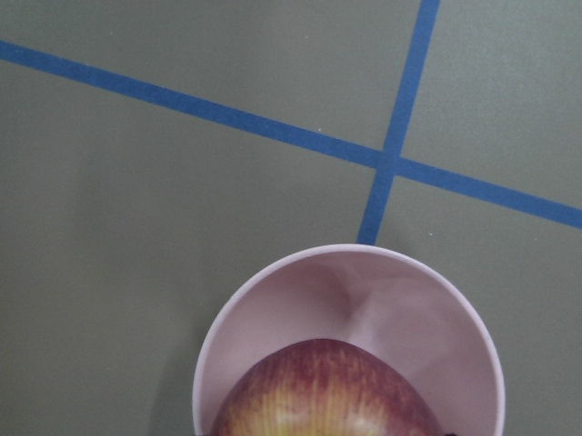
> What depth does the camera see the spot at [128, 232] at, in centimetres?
22.1 cm.
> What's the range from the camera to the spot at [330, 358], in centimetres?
14.7 cm.
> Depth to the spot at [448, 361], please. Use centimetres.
19.5 cm.
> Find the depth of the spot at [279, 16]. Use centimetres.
22.5 cm.
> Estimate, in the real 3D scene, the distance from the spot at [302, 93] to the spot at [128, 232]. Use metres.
0.117 m.
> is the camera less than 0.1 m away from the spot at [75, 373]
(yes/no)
No.
